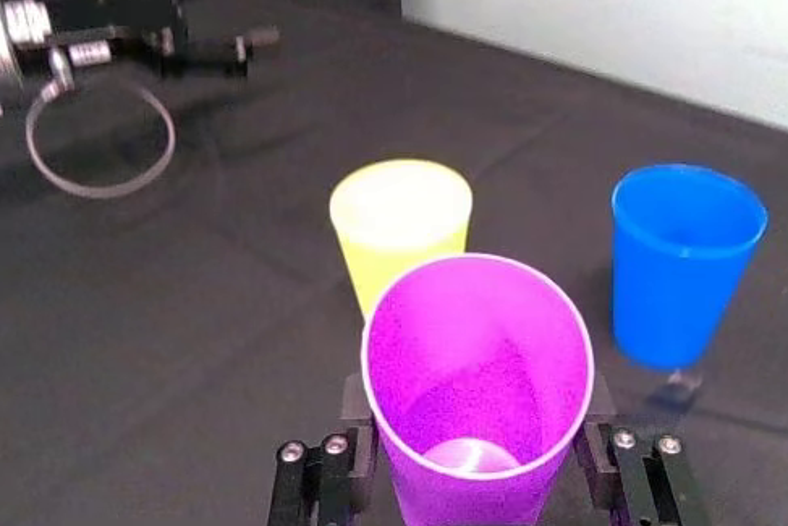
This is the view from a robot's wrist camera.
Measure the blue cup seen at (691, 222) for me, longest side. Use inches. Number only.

3.8

